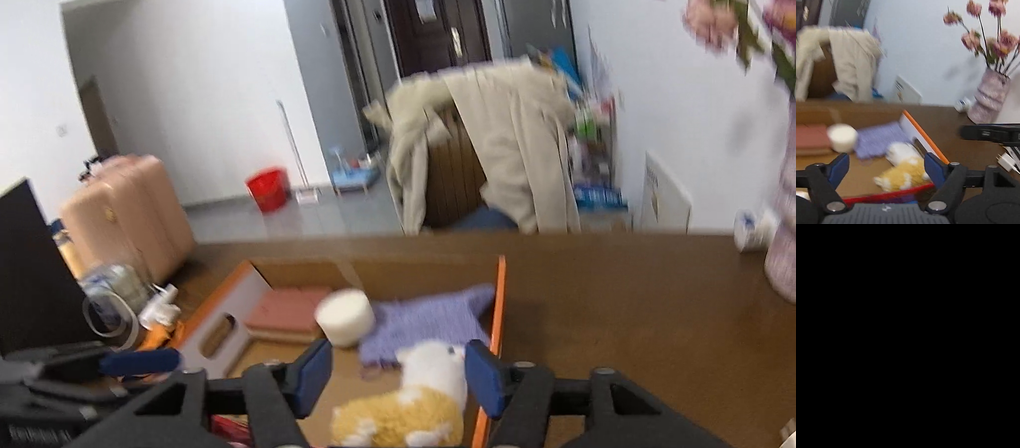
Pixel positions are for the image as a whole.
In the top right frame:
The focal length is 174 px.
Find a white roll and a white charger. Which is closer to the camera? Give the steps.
White roll: pixel (843, 137), depth ~ 34.7 cm
White charger: pixel (1008, 162), depth ~ 42.4 cm
Depths: 34.7 < 42.4
Closer to the camera: white roll
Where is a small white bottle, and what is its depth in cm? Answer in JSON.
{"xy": [962, 104], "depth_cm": 72.0}
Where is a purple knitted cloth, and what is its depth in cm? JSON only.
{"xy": [879, 142], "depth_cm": 38.5}
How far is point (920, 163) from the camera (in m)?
0.31
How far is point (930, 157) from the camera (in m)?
0.13
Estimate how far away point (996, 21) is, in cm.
62.0
